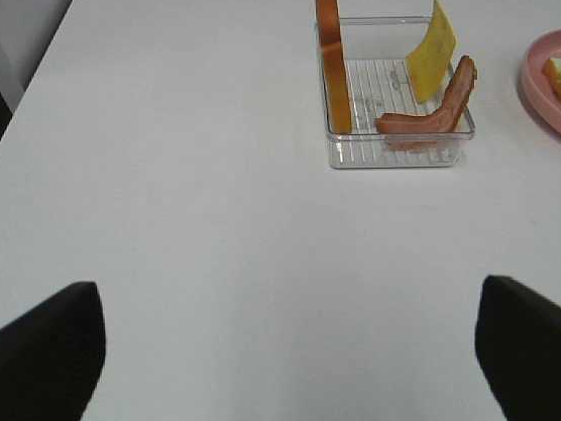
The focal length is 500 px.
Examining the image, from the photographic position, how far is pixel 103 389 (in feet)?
1.160

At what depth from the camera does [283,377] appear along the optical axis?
1.172ft

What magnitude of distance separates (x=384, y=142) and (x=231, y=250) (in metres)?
0.173

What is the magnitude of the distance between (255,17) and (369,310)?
0.426m

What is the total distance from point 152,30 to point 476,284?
0.479 meters

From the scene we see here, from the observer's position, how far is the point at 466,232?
1.422 feet

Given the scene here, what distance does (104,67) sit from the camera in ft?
1.891

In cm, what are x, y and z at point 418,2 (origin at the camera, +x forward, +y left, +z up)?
(66.1, -18.7, 28.2)

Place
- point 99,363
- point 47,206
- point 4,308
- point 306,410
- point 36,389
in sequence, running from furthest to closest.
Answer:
point 47,206 > point 4,308 > point 306,410 > point 99,363 > point 36,389

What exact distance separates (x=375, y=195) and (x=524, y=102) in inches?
8.63

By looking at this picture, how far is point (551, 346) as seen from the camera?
9.2 cm

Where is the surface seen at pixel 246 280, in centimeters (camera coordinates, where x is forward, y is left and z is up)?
(40.5, 2.7, -5.6)

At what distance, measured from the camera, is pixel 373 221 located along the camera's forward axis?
0.441m

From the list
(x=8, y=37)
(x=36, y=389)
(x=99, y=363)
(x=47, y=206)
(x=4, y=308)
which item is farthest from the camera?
(x=8, y=37)

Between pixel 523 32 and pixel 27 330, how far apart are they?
67.5 centimetres

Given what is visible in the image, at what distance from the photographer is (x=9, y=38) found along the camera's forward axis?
1.802 feet

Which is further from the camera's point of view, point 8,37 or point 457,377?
point 8,37

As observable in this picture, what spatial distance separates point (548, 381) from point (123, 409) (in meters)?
0.312

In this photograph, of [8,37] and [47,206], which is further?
[8,37]

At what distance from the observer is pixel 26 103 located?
0.537m

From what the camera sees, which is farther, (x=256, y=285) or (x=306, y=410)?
(x=256, y=285)

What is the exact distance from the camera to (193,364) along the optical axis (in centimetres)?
36.4

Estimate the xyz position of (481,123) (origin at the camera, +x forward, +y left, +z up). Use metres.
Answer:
(0.518, -0.211, 0.091)
